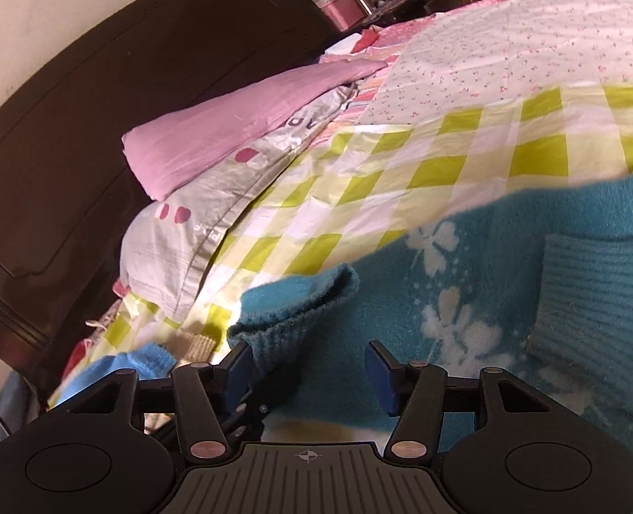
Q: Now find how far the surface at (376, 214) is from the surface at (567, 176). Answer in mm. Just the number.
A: 193
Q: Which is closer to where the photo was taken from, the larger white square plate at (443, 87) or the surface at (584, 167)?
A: Can't see any larger white square plate.
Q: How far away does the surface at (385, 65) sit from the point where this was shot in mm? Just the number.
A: 742
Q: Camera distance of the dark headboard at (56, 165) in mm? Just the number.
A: 642
